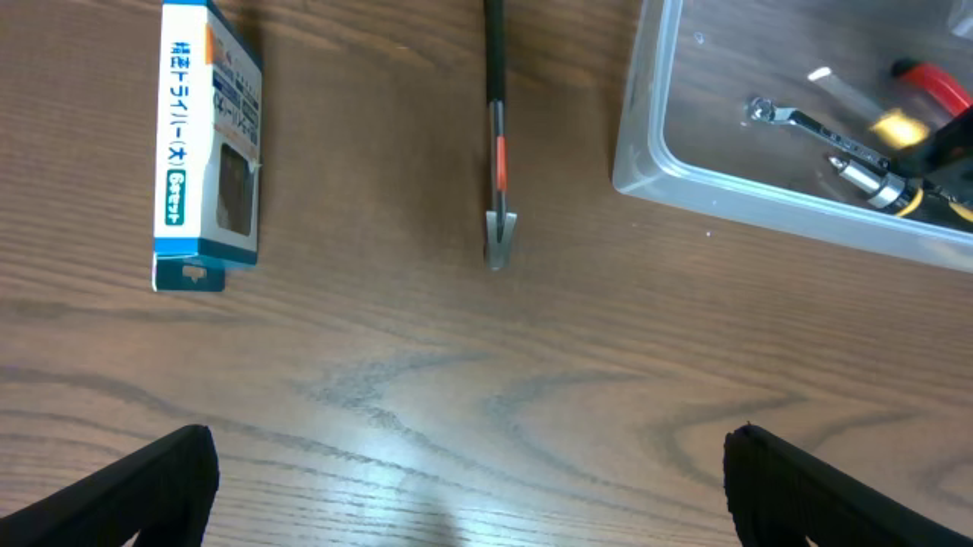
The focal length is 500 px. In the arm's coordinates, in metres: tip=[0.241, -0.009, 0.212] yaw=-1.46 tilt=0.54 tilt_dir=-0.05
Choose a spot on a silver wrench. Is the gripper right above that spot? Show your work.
Silver wrench: at (765, 111)
Spot straight below the gripper: (454, 354)
Error right in the image ≈ 0.215 m
Error up in the image ≈ 0.169 m
Image right, in the arm's axes = (cos(yaw), sin(yaw)) = (cos(-1.46), sin(-1.46)) = (0.111, -0.994)
Image up, in the arm's axes = (-sin(yaw), cos(yaw)) = (0.994, 0.111)
Move = error right × image right + error up × image up = 0.215 × (0.111, -0.994) + 0.169 × (0.994, 0.111) = (0.192, -0.195) m
Target = tip + move = (0.241, -0.009) + (0.192, -0.195) = (0.433, -0.204) m
Distance to move = √(0.192² + (-0.195)²) = 0.274 m
Lined up (within 0.02 m)? 0.274 ≥ 0.02, so no
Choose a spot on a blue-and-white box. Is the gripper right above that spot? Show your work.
Blue-and-white box: at (210, 70)
Spot straight below the gripper: (454, 354)
Error right in the image ≈ -0.125 m
Error up in the image ≈ 0.145 m
Image right, in the arm's axes = (cos(yaw), sin(yaw)) = (cos(-1.46), sin(-1.46)) = (0.111, -0.994)
Image up, in the arm's axes = (-sin(yaw), cos(yaw)) = (0.994, 0.111)
Move = error right × image right + error up × image up = -0.125 × (0.111, -0.994) + 0.145 × (0.994, 0.111) = (0.130, 0.140) m
Target = tip + move = (0.241, -0.009) + (0.130, 0.140) = (0.371, 0.131) m
Distance to move = √(0.130² + 0.140²) = 0.191 m
Lined up (within 0.02 m)? 0.191 ≥ 0.02, so no
